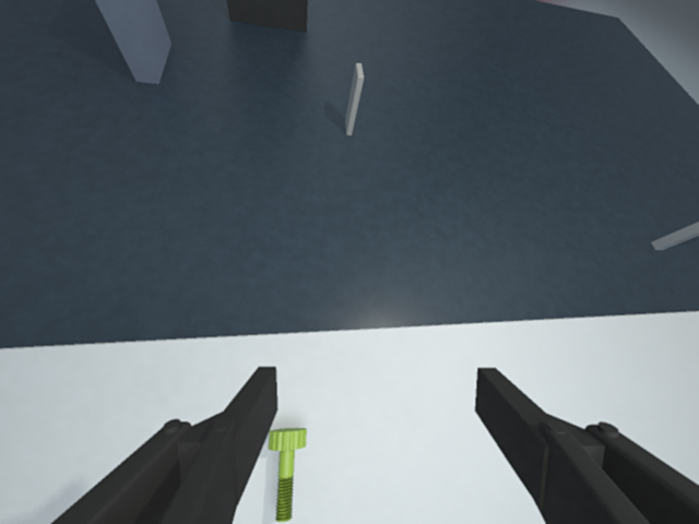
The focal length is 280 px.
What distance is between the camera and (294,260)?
145.9 centimetres

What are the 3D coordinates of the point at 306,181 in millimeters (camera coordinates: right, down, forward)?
(-263, -490, 1696)

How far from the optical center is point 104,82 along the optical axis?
175.6 centimetres

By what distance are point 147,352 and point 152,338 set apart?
98.9 cm

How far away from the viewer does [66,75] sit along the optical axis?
1.725 metres

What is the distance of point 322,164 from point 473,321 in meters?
1.295

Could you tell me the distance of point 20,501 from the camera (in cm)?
31.2

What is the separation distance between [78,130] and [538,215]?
289.9 cm

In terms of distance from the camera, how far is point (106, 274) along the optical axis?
126.7cm

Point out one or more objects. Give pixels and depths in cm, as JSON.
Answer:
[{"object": "bolt", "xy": [286, 463], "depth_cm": 34.1}]

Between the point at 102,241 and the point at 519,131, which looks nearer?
the point at 102,241

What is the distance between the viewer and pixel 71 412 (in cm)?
35.3

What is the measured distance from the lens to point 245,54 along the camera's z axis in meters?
2.121

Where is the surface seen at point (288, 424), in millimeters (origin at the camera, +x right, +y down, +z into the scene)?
(-85, 227, 388)

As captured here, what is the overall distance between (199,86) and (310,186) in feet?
3.571

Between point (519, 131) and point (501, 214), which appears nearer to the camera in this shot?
point (501, 214)

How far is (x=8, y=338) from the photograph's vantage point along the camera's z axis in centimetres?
110.0

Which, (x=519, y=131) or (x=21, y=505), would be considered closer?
(x=21, y=505)
